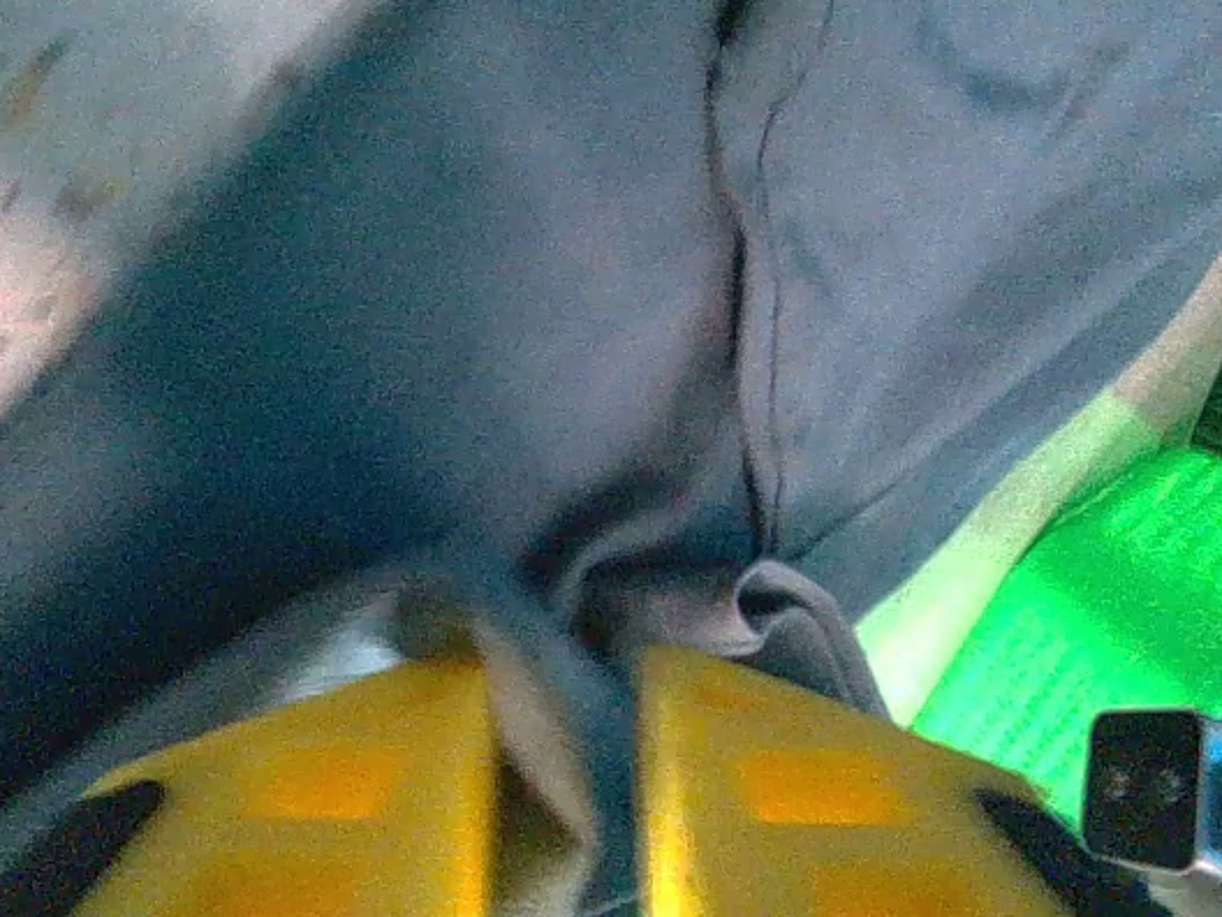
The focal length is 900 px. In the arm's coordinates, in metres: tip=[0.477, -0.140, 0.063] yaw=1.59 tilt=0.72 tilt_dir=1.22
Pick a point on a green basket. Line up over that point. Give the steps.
Green basket: pixel (1153, 598)
Spot straight below the gripper: (358, 449)
Offset right in the image ~ 0.317 m
Offset up in the image ~ -0.253 m
Image right, in the arm's axes = (cos(yaw), sin(yaw)) = (cos(1.59), sin(1.59)) = (-0.019, 1.000)
Image up, in the arm's axes = (-sin(yaw), cos(yaw)) = (-1.000, -0.019)
Move = offset right * image right + offset up * image up = 0.317 * (-0.019, 1.000) + (-0.253) * (-1.000, -0.019) = (0.247, 0.322) m
New position = tip + move = (0.477, -0.140) + (0.247, 0.322) = (0.724, 0.182) m
Distance to move = sqrt(0.247**2 + 0.322**2) = 0.406 m
Already lined up (within 0.02 m)? 0.406 >= 0.02, so no
